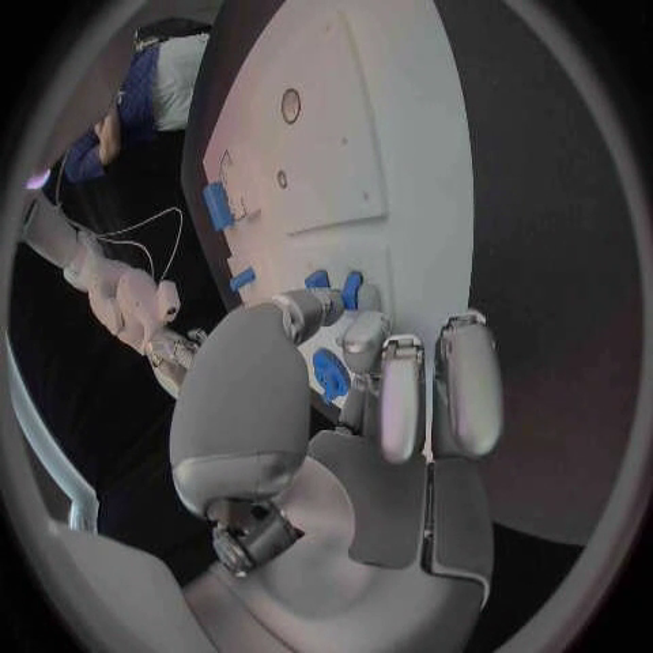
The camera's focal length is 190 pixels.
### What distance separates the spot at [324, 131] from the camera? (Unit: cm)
9.4 centimeters

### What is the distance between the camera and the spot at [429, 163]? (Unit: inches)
2.9 inches

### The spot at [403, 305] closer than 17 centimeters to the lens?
yes

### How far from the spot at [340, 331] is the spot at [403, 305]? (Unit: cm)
7.9 centimeters

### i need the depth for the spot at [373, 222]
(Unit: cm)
11.3 centimeters

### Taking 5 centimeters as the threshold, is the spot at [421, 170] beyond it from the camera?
yes

